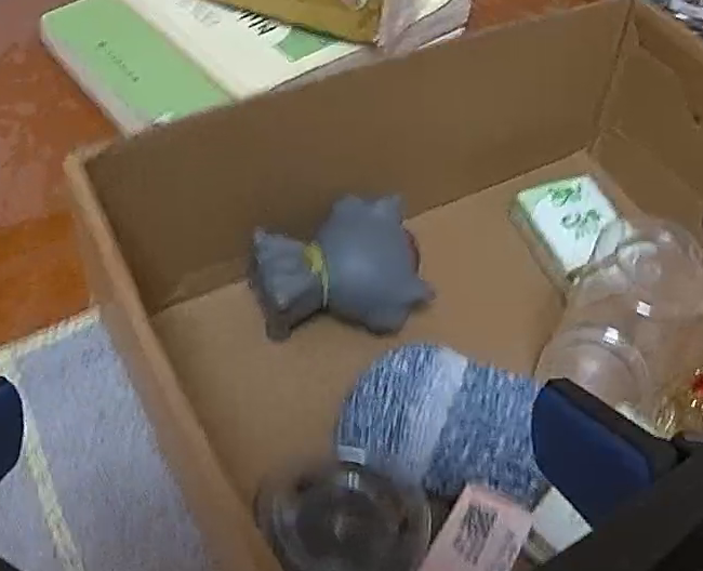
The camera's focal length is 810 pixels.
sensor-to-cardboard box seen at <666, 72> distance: 37.5 cm
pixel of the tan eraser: Not found
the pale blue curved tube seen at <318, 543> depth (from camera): Not found
